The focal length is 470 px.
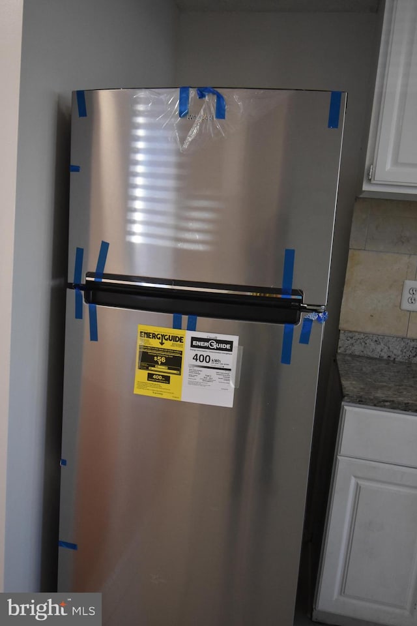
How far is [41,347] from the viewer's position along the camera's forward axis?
1.37 m

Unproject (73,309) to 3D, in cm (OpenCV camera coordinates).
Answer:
(-39, -1, 134)

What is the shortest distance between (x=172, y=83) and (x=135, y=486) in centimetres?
169

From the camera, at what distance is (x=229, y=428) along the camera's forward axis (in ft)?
4.23

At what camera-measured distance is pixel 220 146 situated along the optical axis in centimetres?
120

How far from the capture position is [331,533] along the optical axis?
1510 mm

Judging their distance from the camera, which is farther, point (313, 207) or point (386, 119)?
point (386, 119)

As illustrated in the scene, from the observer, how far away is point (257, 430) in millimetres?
1278

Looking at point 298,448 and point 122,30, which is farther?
point 122,30

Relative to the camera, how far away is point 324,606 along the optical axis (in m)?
1.56

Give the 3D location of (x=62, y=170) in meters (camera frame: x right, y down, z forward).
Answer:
(-0.43, -0.42, 1.39)

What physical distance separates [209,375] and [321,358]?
92 centimetres

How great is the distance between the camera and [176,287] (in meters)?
1.26

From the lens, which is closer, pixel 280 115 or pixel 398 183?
pixel 280 115

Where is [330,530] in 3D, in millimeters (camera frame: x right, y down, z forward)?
(392, 698, 1511)

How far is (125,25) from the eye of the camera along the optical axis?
163 centimetres

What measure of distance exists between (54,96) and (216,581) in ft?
4.74

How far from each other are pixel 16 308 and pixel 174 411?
0.51m

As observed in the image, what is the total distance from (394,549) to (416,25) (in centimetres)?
163

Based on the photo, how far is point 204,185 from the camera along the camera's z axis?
3.99 ft

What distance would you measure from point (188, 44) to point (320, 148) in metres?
1.24
